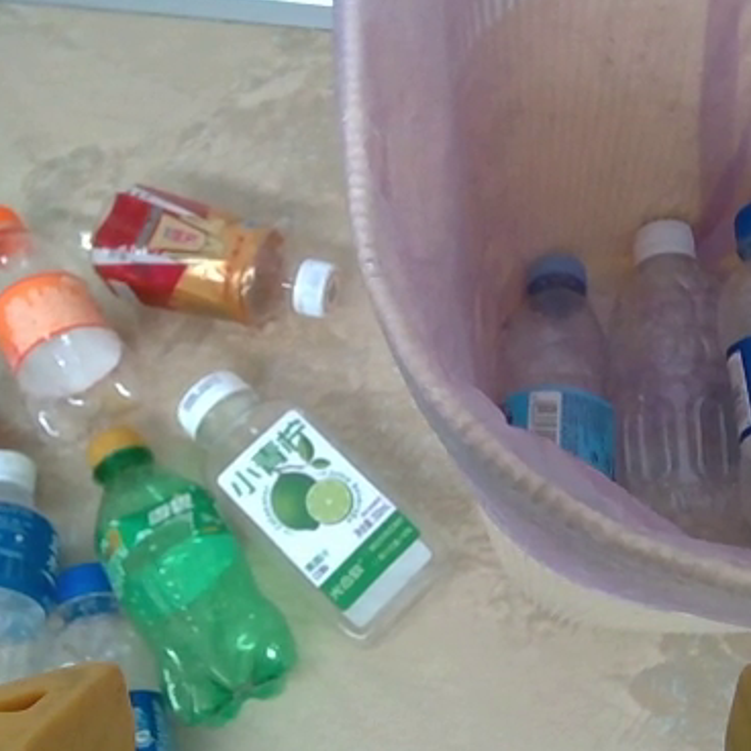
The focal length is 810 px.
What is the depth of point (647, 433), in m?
0.36
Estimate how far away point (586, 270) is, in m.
0.44
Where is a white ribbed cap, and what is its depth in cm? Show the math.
Position in the image: (666, 233)
Edges: (636, 245), (692, 234)
Span in pixels = √((692 - 636)² + (245 - 234)²) = 57 px
Real span ≈ 2.8 cm
Depth = focal length × real span / span in pixels = 810 × 2.8 / 57 = 39.8 cm
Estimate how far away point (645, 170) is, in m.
0.38
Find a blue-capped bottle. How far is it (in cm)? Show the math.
Position in the image: (554, 374)
Edges: (497, 374), (607, 362)
Span in pixels = √((607 - 497)² + (374 - 362)²) = 111 px
Real span ≈ 5.3 cm
Depth = focal length × real span / span in pixels = 810 × 5.3 / 111 = 38.7 cm
